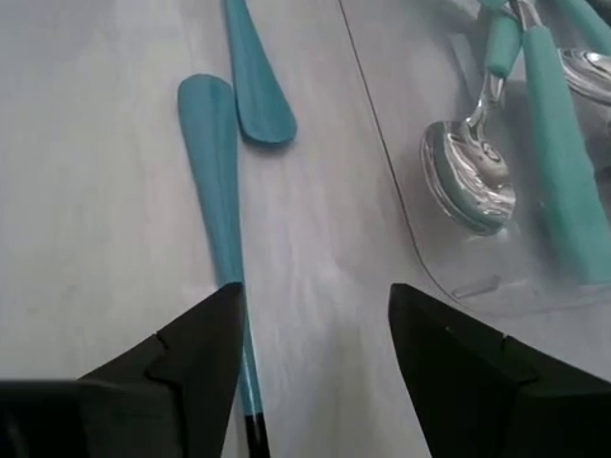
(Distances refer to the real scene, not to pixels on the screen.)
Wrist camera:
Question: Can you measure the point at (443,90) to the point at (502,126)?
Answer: 3.1 centimetres

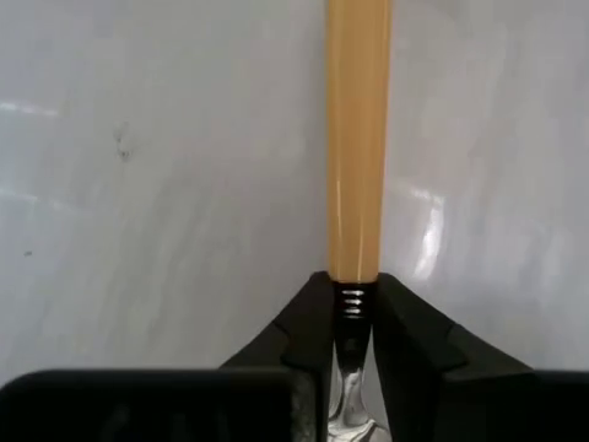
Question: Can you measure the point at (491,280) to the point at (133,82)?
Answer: 14.7 centimetres

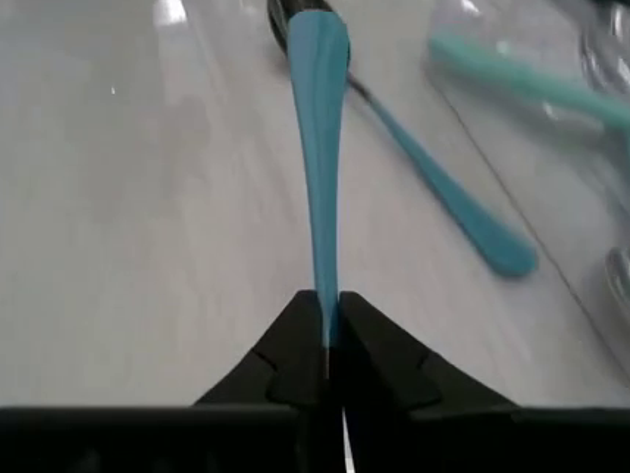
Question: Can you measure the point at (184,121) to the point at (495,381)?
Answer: 18.4 centimetres

